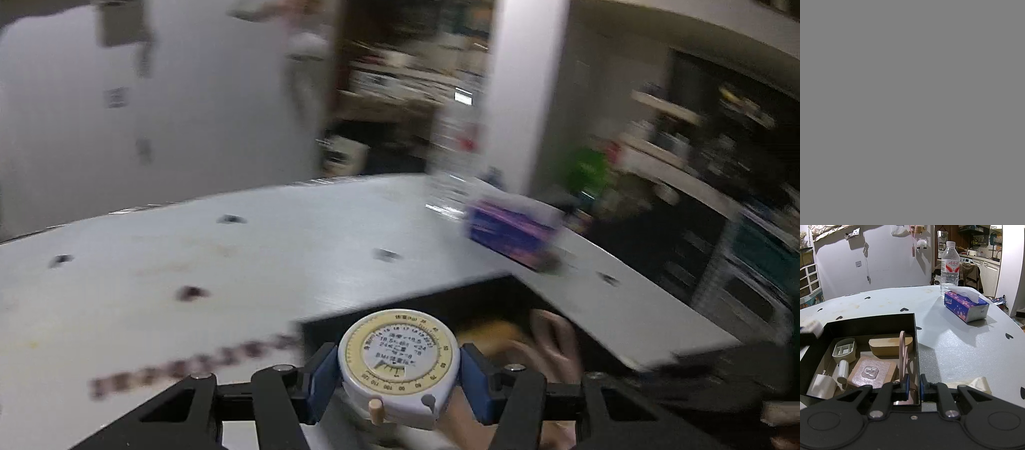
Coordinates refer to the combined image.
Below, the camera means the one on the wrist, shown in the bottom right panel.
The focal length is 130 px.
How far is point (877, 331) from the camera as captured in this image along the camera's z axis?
26.2 cm

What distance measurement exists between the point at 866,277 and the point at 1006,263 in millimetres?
1710

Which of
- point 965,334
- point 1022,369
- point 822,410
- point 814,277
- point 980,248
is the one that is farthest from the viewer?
point 980,248

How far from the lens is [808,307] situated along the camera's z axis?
0.574 m

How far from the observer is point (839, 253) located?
87.5cm

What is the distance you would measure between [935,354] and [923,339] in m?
0.052

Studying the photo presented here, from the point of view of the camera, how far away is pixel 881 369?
0.203 meters

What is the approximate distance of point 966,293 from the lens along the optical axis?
330mm

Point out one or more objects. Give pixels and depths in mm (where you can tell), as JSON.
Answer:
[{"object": "water bottle", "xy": [949, 266]}, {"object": "wooden oval block", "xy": [884, 344], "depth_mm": 241}, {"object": "white charger", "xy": [822, 385], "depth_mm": 161}, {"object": "purple tissue box", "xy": [966, 308], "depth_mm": 311}, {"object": "clear hook", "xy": [871, 372]}, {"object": "grey heart-dotted table", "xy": [964, 349], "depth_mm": 255}]

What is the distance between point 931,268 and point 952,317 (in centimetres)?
92.1

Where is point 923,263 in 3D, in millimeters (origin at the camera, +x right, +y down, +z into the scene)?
(92, -677, 1035)

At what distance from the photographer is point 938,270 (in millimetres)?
1020

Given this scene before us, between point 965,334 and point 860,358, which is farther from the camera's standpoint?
point 965,334

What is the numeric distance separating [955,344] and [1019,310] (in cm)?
166.0

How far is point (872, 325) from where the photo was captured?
25.4 centimetres

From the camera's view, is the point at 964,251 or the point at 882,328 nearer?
the point at 882,328

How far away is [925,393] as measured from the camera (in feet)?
0.275

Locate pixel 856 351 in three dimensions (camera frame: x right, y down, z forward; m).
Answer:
(-0.123, 0.028, 0.264)
